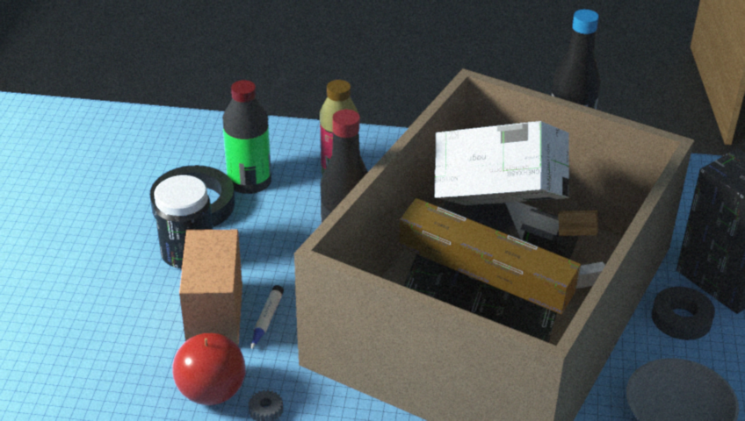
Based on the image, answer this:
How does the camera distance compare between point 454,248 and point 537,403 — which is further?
point 454,248

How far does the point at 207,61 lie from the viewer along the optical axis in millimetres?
2967

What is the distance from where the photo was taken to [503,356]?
1184 millimetres

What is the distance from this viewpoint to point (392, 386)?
130.0cm

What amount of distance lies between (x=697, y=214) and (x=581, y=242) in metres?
0.16

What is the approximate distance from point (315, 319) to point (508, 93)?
39.8cm

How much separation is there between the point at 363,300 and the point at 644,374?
33.1 cm

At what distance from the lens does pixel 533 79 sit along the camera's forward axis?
9.592 ft

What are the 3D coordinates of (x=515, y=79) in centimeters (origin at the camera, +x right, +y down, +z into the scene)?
(34.5, -31.7, 292.3)

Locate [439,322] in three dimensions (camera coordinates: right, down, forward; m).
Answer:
(0.067, 0.111, 1.202)

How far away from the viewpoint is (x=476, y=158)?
1337mm

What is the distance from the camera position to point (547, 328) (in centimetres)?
138.9

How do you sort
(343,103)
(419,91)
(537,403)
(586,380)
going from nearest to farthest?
(537,403) < (586,380) < (343,103) < (419,91)

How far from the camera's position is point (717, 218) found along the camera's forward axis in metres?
1.40

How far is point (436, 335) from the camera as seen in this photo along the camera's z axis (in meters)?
1.22

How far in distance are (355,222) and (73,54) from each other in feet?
6.03

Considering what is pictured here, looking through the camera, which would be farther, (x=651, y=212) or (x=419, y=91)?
(x=419, y=91)
